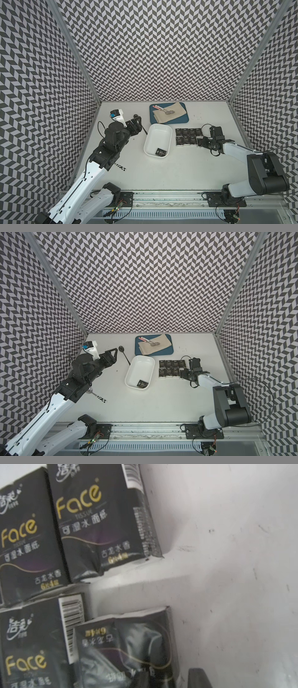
fingertips to the upside-down packet at pixel x=126, y=651: 0.02 meters
